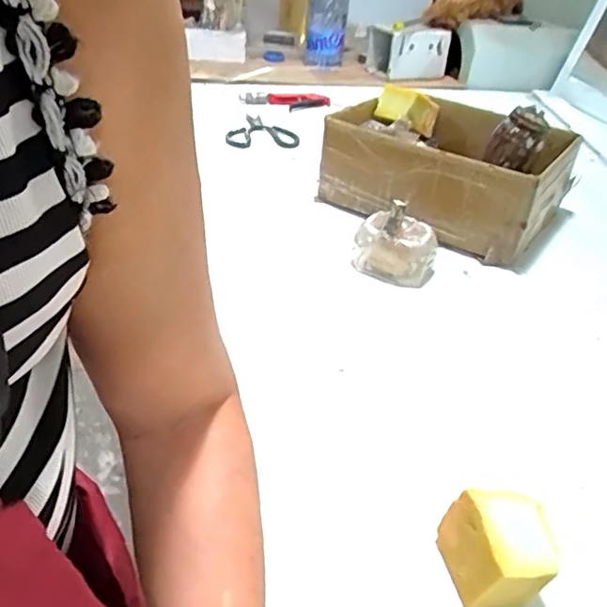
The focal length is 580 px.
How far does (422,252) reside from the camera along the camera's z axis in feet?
2.280

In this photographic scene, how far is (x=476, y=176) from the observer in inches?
29.29

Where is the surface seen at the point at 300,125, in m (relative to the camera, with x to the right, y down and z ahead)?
(-0.007, -0.363, 1.180)

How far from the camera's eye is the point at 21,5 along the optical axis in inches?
5.57

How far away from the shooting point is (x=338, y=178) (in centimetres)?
85.7

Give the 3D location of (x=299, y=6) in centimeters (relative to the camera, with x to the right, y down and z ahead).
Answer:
(-1.4, -98.0, 190.6)

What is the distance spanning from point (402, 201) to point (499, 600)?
50.9 centimetres

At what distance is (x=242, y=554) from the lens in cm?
28.5

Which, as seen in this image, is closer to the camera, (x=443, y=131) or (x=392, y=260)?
(x=392, y=260)

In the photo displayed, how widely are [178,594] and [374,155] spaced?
0.654 m

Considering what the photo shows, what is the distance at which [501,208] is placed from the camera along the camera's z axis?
0.733m

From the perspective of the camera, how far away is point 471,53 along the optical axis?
172.4 cm

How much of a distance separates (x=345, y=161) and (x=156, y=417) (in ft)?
2.050

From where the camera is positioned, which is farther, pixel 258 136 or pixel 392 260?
pixel 258 136

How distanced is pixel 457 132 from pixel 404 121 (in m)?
0.089

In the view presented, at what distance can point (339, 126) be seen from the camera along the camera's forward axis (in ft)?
2.745

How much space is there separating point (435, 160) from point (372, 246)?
0.495ft

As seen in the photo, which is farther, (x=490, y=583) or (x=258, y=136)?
(x=258, y=136)

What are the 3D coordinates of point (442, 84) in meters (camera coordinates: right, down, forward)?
(0.383, -0.607, 1.599)

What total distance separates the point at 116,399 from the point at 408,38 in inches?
58.44

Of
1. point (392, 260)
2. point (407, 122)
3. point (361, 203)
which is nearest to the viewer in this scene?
point (392, 260)

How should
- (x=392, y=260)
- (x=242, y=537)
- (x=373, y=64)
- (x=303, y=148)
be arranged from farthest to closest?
(x=373, y=64)
(x=303, y=148)
(x=392, y=260)
(x=242, y=537)

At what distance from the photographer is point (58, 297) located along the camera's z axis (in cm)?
17.7
